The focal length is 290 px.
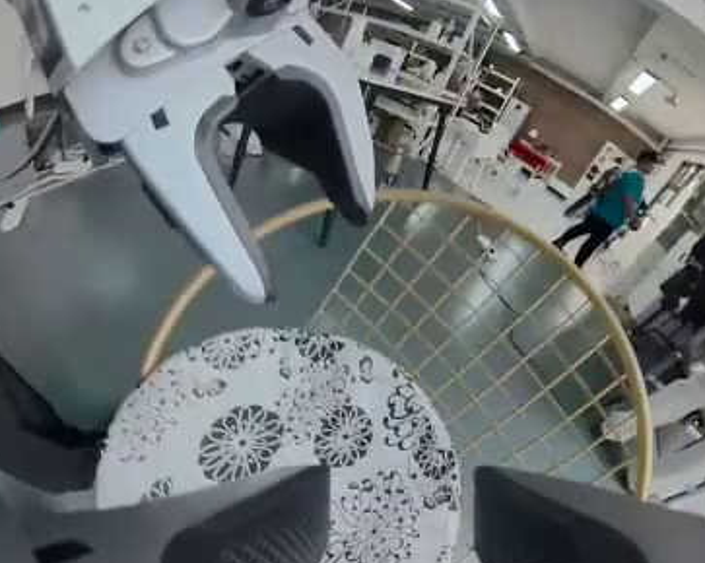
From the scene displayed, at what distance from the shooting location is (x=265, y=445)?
1.157ft

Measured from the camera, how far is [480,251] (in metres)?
1.880

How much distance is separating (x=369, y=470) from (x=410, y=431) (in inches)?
3.06

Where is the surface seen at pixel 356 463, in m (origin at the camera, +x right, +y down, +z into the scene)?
(0.000, 0.244, 0.351)

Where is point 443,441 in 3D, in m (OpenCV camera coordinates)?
(0.118, 0.211, 0.338)

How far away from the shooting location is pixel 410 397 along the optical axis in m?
0.369

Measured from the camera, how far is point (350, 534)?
296 millimetres

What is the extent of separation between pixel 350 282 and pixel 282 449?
0.970 meters

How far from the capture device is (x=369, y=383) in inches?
15.13

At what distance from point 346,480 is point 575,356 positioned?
1.683 meters

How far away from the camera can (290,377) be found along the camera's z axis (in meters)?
0.388

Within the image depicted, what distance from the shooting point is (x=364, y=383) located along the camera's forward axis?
1.265ft

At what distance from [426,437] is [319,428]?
0.484ft

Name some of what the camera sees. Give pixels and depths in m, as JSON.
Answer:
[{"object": "cushion", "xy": [261, 431], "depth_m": 0.360}]

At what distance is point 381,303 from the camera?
4.040 ft
